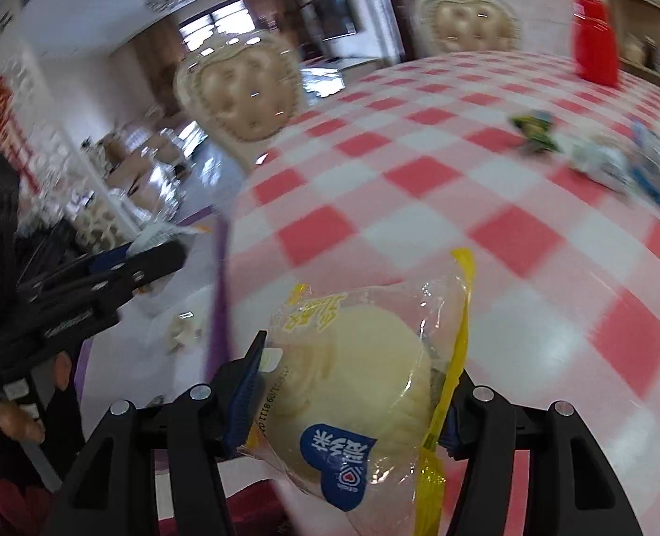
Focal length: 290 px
Quick one: depth of point x=216, y=418 in inches? Roughly is fine. Digits only. 3
Quick one: depth of point x=574, y=268 in inches? Roughly is fine. Digits only. 5
Quick one: depth of point x=365, y=374 in inches? Roughly is fine. Digits only. 3
Quick one: depth of point x=260, y=421 in inches? Roughly is fine. Digits only. 3
Quick one: depth of point x=415, y=127 in inches? Roughly is fine. Digits only. 13
